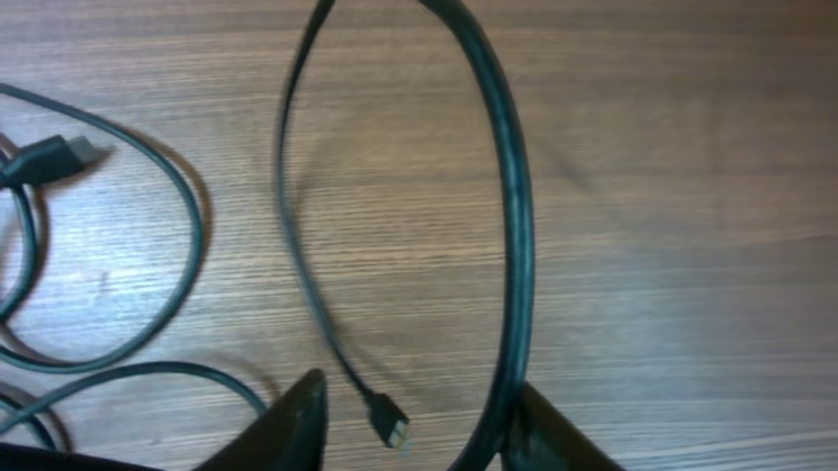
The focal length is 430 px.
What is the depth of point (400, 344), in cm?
24.4
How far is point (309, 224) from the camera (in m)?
0.25
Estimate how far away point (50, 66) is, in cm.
24.6
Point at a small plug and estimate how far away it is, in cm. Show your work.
Location: (388, 419)
Endpoints: (372, 399), (406, 444)
Size in pixels = sqrt((406 - 372)^2 + (444 - 399)^2) = 56 px
Actual size: about 3.2 cm
Distance = focal length * actual size / size in pixels = 430 * 3.2 / 56 = 24.6 cm
